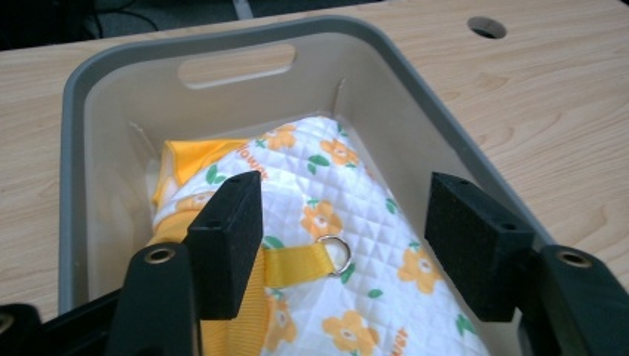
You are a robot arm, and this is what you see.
Check if the bin seen at column 416, row 89 is closer to camera than the point at column 497, row 252. Format: JSON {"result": false}
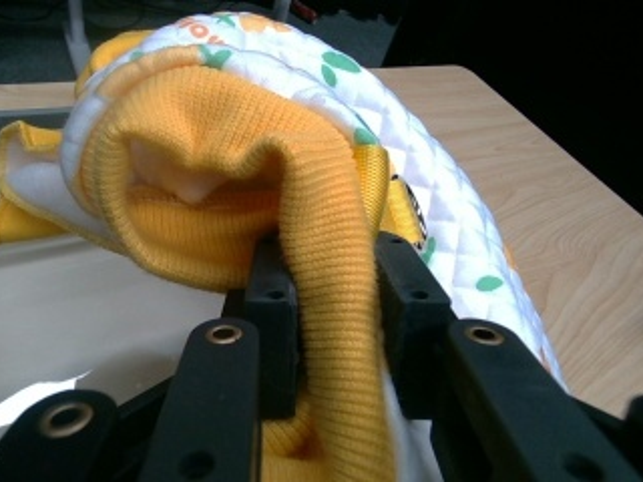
Check if the point at column 97, row 193 is closer to camera than the point at column 35, row 246. Format: JSON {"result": true}
